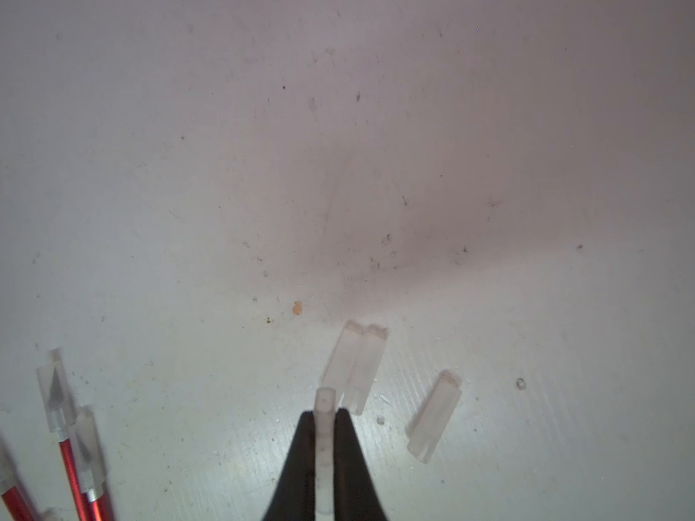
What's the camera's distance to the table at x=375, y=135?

approximately 16.5 cm

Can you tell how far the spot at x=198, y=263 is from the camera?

approximately 17.6 cm

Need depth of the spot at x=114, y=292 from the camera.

approximately 18.1 cm

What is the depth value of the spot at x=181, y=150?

approximately 17.4 cm

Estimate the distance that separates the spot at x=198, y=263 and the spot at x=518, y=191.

approximately 18.7 cm

